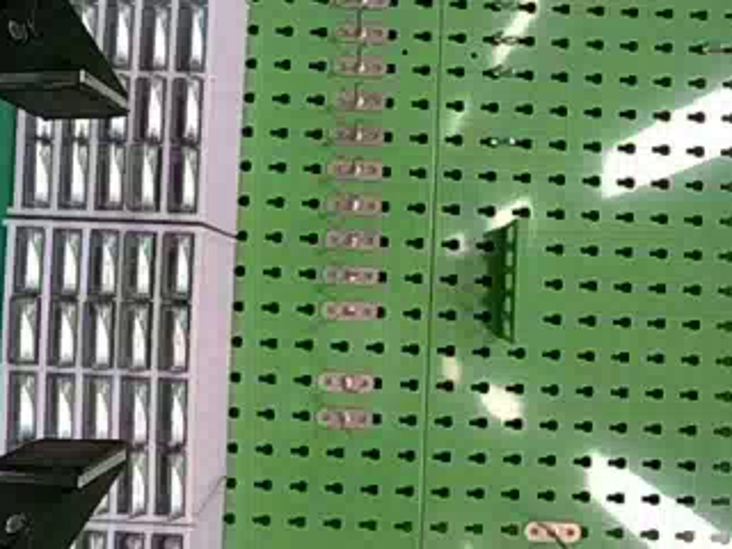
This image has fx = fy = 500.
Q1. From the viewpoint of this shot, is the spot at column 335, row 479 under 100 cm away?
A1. yes

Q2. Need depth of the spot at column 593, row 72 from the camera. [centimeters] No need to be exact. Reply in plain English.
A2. The distance between the lens and the spot at column 593, row 72 is 71 cm.

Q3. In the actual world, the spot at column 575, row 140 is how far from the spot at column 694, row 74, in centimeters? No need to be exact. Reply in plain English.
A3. The direct distance between the spot at column 575, row 140 and the spot at column 694, row 74 works out to 20 cm.

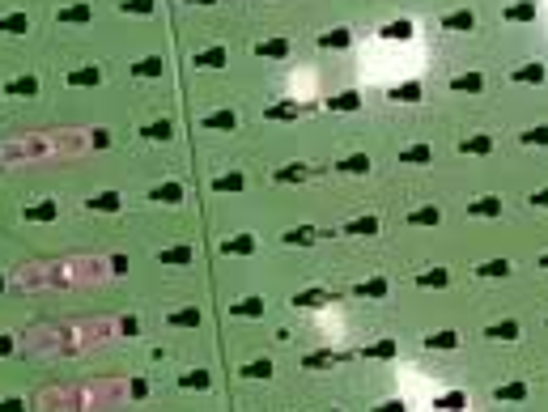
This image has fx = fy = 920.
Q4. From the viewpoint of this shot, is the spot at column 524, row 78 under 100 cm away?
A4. yes

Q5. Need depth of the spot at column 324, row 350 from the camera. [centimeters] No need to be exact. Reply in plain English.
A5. The distance between the lens and the spot at column 324, row 350 is 76 cm.

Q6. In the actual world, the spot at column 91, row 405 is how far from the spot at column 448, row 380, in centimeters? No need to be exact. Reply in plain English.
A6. The direct distance between the spot at column 91, row 405 and the spot at column 448, row 380 works out to 28 cm.

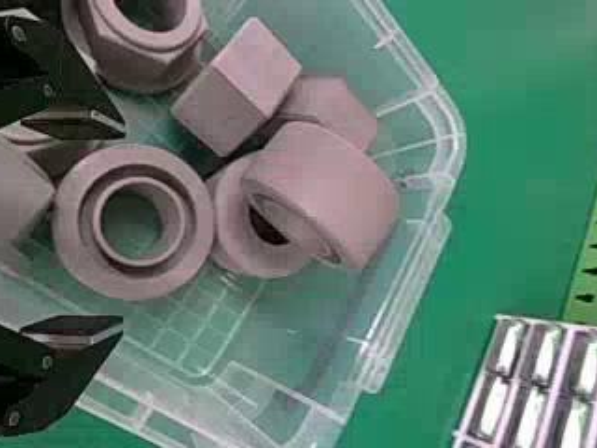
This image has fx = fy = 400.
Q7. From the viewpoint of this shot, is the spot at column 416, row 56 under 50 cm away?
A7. yes

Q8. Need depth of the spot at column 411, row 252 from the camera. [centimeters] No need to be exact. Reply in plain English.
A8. The distance between the lens and the spot at column 411, row 252 is 27 cm.

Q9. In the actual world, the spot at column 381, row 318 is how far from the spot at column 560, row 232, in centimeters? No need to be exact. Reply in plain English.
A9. The direct distance between the spot at column 381, row 318 and the spot at column 560, row 232 works out to 54 cm.

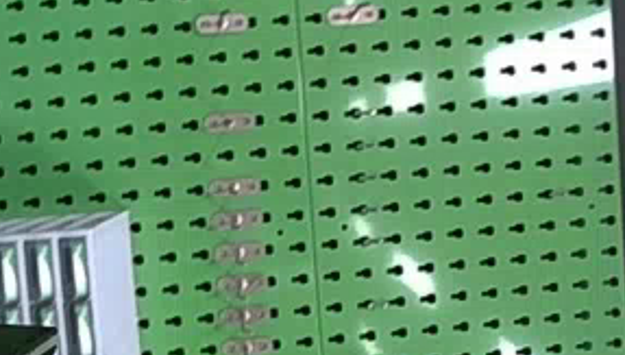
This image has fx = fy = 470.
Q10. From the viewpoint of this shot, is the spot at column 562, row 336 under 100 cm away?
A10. yes

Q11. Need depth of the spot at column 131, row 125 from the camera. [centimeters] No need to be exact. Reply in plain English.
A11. The distance between the lens and the spot at column 131, row 125 is 70 cm.

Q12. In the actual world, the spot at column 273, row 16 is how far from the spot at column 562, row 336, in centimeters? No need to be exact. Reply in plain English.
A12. The direct distance between the spot at column 273, row 16 and the spot at column 562, row 336 works out to 68 cm.

